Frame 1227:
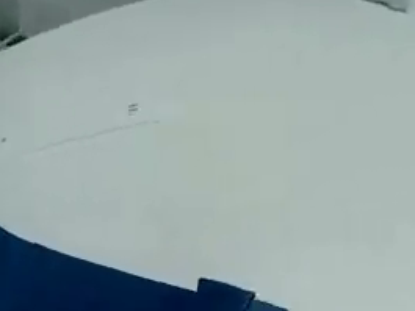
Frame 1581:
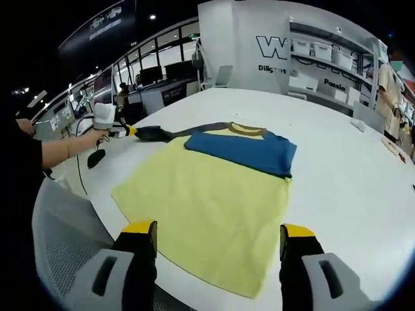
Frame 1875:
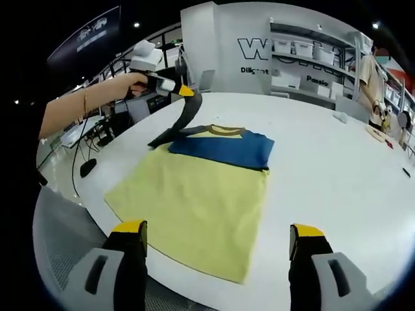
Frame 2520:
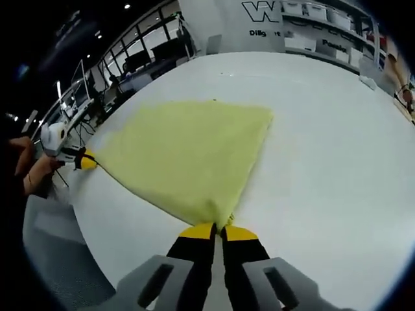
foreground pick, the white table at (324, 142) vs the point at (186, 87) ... the white table at (324, 142)
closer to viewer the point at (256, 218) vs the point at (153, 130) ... the point at (256, 218)
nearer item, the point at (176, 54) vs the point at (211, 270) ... the point at (211, 270)
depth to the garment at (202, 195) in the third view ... 26.8 centimeters
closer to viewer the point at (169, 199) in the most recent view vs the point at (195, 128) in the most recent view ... the point at (169, 199) in the most recent view
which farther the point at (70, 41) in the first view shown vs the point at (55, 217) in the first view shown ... the point at (70, 41) in the first view shown
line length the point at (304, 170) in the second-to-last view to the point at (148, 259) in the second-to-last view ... 38.7 centimeters
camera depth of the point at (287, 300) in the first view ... 18.8 centimeters
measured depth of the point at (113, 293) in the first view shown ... 20.7 centimeters
